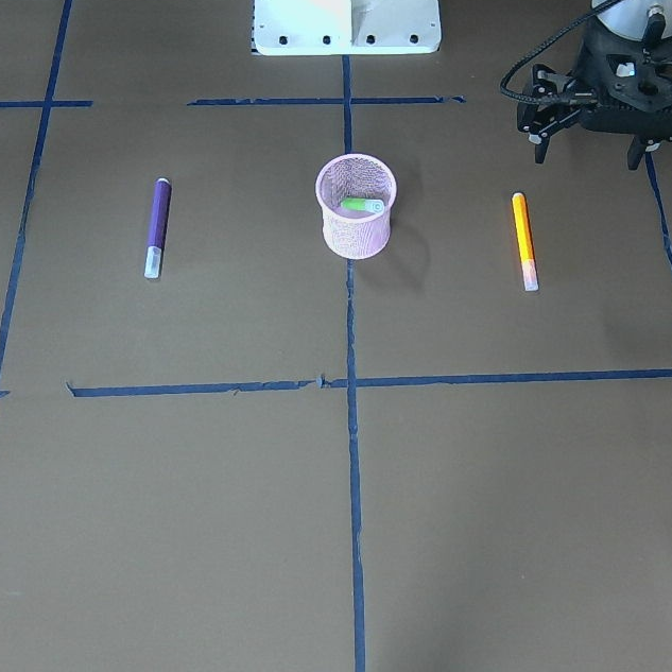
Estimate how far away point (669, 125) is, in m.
0.55
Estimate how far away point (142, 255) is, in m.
0.89
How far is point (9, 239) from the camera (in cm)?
88.8
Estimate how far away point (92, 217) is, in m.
0.91
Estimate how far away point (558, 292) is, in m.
0.89
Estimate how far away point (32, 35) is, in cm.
102.1
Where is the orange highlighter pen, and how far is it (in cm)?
(527, 246), 91.4 cm
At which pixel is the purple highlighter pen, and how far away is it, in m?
(161, 193), 0.917 m
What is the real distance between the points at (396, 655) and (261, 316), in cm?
39.2
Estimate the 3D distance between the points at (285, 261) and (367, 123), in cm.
23.0
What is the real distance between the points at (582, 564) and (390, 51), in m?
0.71
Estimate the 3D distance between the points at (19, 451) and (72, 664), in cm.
22.4
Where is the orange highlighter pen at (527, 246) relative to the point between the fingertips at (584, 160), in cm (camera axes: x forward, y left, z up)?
18.6, 2.5, -7.3
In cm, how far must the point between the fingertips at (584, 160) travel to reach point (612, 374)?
26.6
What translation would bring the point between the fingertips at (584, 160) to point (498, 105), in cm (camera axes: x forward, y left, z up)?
28.0, 4.9, 12.7
